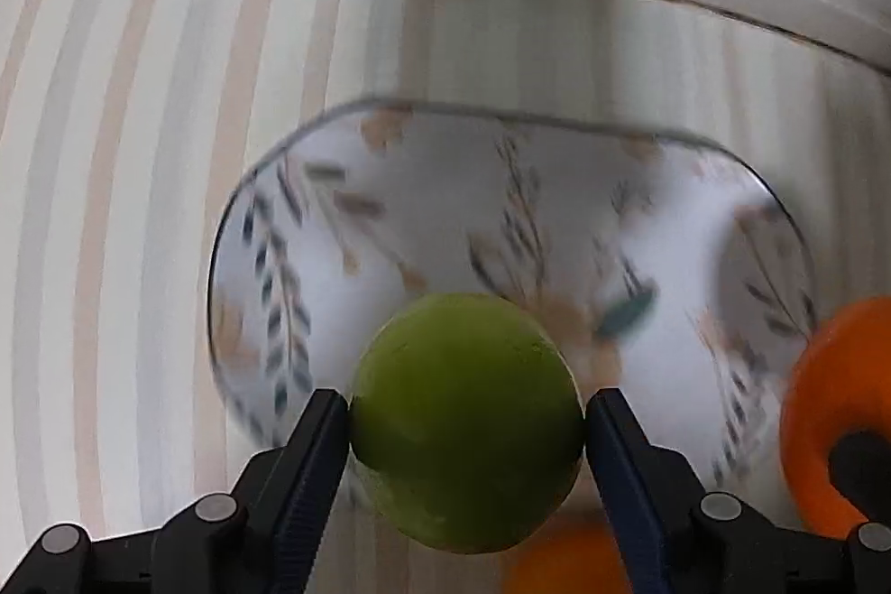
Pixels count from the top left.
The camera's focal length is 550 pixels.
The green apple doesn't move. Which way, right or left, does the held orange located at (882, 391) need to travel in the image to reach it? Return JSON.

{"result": "left"}

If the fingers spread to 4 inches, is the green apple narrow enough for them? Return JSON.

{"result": true}

